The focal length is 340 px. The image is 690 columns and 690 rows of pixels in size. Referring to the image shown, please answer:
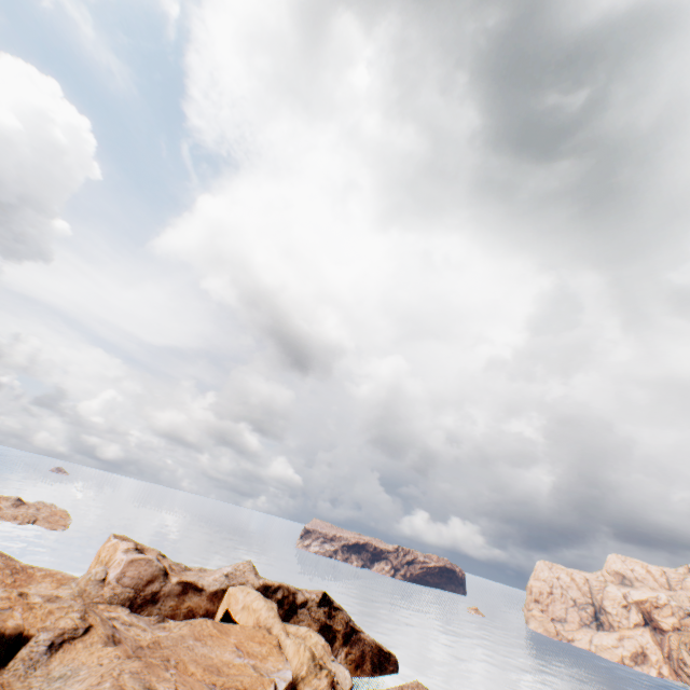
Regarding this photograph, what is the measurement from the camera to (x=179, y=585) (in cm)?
4566

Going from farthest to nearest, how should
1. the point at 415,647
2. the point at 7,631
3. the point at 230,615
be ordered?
the point at 415,647
the point at 230,615
the point at 7,631

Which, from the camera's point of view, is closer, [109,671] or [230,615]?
[109,671]

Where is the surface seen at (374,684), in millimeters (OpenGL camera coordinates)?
(4710, -53870, -54812)

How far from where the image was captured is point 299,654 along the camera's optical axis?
38.3 m

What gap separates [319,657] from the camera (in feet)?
134

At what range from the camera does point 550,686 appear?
7869 cm

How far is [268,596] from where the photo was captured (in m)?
53.5

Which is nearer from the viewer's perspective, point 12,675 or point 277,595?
point 12,675

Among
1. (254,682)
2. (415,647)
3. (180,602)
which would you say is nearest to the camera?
(254,682)

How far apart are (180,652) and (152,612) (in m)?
17.4

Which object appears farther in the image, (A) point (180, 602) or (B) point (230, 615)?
(B) point (230, 615)

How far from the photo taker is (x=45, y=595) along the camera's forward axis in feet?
90.1

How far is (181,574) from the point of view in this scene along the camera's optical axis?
52125mm

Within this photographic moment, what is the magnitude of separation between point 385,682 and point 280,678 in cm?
3955

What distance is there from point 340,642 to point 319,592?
25.1 ft

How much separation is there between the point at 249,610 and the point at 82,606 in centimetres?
2254

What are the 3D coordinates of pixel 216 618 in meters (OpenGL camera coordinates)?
(-17.21, -36.51, -46.09)

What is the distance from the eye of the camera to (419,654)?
74375 mm

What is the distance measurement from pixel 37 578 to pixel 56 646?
2773 centimetres

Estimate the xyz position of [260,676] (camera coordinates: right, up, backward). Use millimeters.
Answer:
(-7175, -28107, -29250)

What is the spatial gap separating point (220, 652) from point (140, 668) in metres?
15.1

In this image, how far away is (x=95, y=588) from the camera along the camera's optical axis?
1633 inches
